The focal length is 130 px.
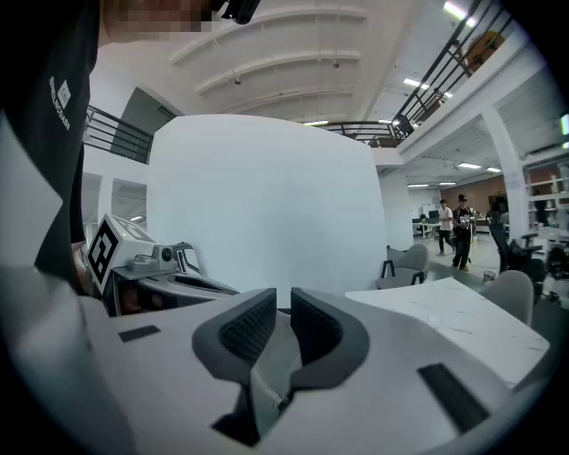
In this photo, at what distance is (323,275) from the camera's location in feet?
4.892

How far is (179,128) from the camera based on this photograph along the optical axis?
6.085ft

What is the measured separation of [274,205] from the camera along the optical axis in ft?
5.197

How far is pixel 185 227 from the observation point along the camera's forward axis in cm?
178.9

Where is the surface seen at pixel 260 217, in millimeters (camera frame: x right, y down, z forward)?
(-299, -99, 1612)

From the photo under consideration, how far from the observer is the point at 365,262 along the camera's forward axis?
4.633 feet

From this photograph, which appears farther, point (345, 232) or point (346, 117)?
point (346, 117)

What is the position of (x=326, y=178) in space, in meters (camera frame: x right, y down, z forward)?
(0.494, -0.555, 1.491)

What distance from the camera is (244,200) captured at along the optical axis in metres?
1.642

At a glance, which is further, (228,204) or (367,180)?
(228,204)

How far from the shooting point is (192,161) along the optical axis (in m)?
1.776

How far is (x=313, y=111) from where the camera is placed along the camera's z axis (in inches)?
192.45

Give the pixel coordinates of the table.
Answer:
(444, 320)

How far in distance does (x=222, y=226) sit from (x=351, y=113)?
23.053 ft

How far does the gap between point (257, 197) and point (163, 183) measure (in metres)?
1.921

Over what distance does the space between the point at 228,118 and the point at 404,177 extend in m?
5.518

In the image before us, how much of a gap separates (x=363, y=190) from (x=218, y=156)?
199.4 centimetres
